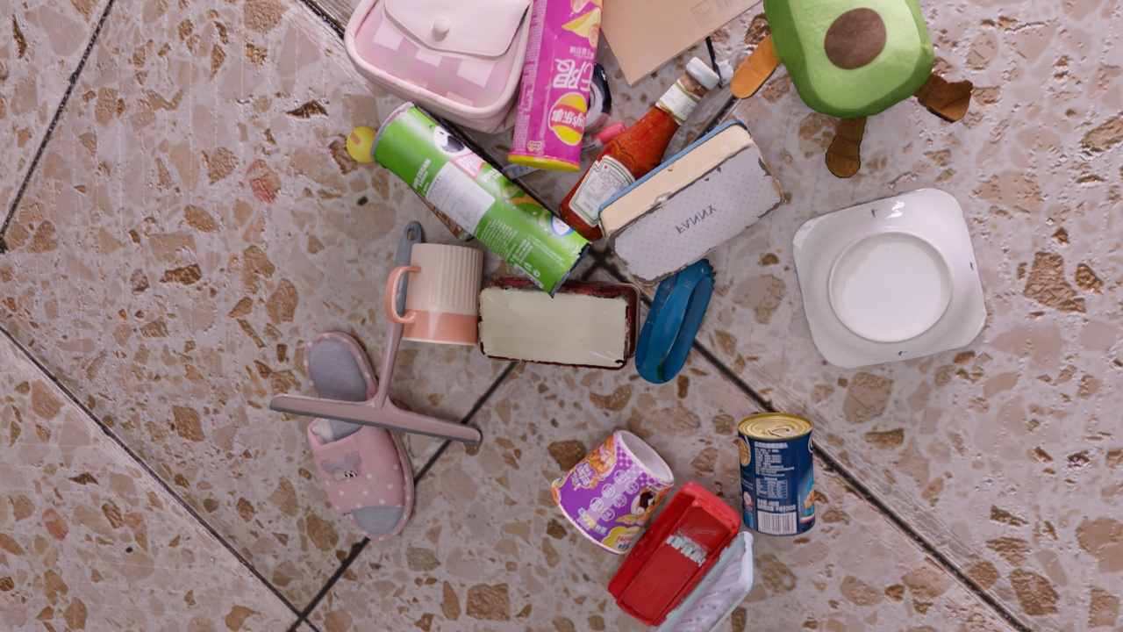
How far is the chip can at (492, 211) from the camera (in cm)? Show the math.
Edges: (383, 124), (572, 269)
Physical span parallel to the image plane: about 24.1 cm
Span in the image = sqrt((572 - 383)^2 + (269 - 124)^2) = 238 px
Focal length: about 810 px
Distance = focal length * physical span / span in the image = 810 * 24.1 / 238 = 82.0 cm
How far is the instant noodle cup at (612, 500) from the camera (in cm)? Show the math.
Edges: (655, 451), (577, 530)
Physical span parallel to the image plane: about 12.1 cm
Span in the image = sqrt((655 - 577)^2 + (530 - 451)^2) = 111 px
Distance = focal length * physical span / span in the image = 810 * 12.1 / 111 = 88.3 cm
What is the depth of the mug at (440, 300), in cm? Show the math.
Edges: (434, 243), (434, 343)
Physical span parallel to the image plane: about 10.9 cm
Span in the image = 343 - 243 = 100 px
Distance = focal length * physical span / span in the image = 810 * 10.9 / 100 = 88.3 cm
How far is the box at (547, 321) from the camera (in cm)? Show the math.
Edges: (479, 316), (639, 327)
Physical span parallel to the image plane: about 17.3 cm
Span in the image = sqrt((639 - 479)^2 + (327 - 316)^2) = 160 px
Distance = focal length * physical span / span in the image = 810 * 17.3 / 160 = 87.6 cm
